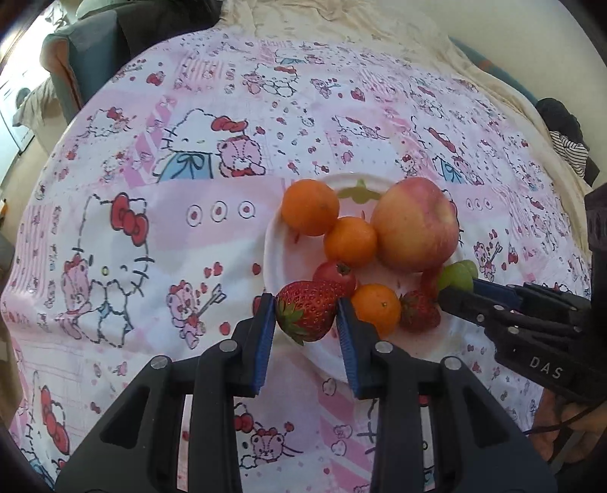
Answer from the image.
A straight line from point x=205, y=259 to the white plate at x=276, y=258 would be 56 mm long.
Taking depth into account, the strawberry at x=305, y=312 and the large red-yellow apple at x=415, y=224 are 104 mm apart.
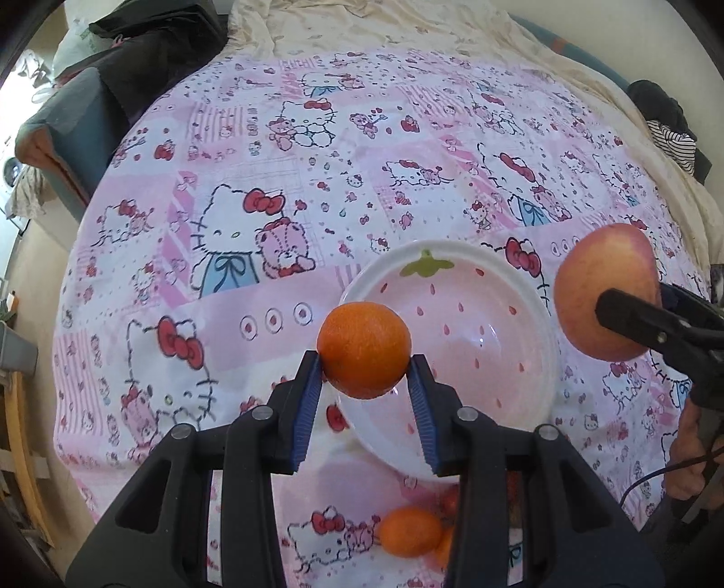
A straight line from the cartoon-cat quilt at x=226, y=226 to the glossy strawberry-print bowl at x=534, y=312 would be 299 mm long.
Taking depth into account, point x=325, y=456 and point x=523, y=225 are 290 mm apart.
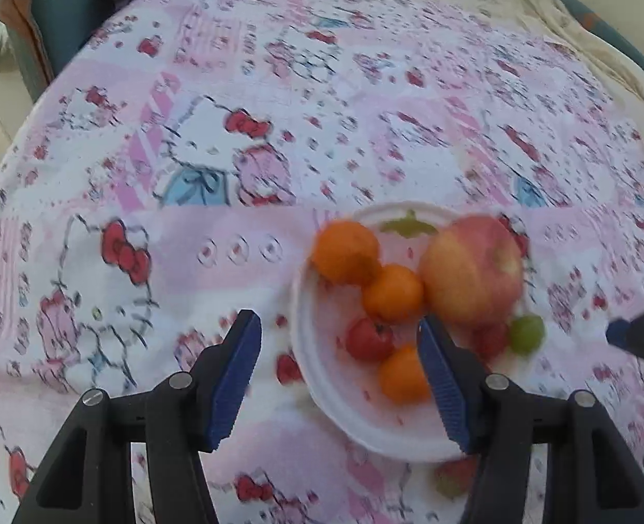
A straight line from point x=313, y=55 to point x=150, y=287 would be 314 mm long.
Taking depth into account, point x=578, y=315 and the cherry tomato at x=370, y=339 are 234 mm apart.
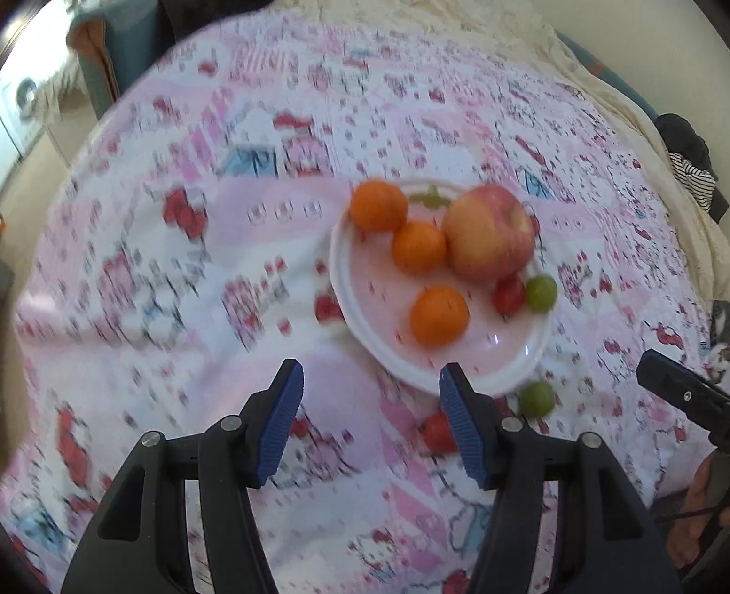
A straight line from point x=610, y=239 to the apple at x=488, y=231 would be 267 mm long.
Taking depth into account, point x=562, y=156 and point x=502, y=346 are 362 mm apart.
